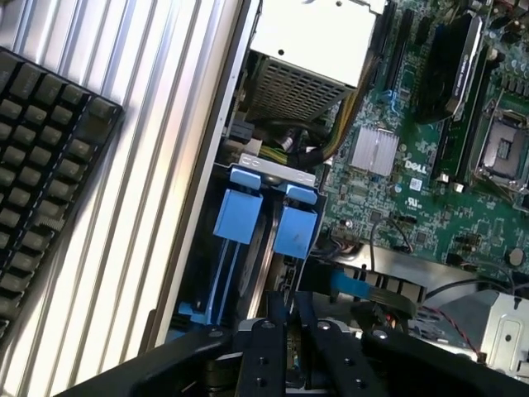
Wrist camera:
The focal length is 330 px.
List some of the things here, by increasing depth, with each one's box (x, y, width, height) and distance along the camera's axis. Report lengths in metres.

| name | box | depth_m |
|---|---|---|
| black keyboard | [0, 47, 122, 291] | 0.273 |
| silver heatsink | [350, 127, 48, 49] | 0.331 |
| green motherboard | [324, 0, 205, 274] | 0.364 |

